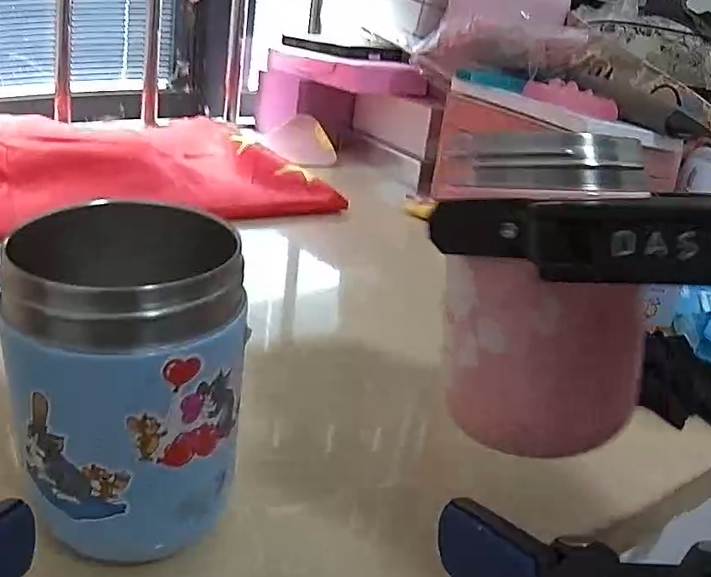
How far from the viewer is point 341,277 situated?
481mm

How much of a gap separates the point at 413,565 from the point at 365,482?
49 millimetres

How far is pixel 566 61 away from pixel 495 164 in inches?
22.97

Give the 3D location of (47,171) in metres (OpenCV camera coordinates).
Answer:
(-0.303, -0.124, 0.577)

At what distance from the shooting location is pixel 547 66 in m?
0.676

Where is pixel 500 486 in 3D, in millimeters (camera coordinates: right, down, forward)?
(71, 92, 287)

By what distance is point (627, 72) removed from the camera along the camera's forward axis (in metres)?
0.773

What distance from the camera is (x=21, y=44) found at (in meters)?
0.774

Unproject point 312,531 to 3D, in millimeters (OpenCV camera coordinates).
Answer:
(-16, 97, 242)

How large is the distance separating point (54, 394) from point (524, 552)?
0.132 metres

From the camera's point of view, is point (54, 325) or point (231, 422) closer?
point (54, 325)

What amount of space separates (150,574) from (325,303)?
25.3 centimetres

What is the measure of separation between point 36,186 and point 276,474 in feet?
1.432

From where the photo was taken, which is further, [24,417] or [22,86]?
[22,86]

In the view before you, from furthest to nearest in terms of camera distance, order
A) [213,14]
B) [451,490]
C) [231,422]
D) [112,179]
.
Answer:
[213,14], [112,179], [451,490], [231,422]

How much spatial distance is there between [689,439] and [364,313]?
0.234m

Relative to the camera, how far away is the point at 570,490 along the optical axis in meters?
0.294

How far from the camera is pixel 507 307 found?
197mm

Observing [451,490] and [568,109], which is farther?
[568,109]

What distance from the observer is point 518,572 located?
105mm

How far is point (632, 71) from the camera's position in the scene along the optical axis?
0.769 m

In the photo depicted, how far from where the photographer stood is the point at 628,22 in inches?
30.58

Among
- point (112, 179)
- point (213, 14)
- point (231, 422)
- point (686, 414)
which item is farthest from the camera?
point (213, 14)
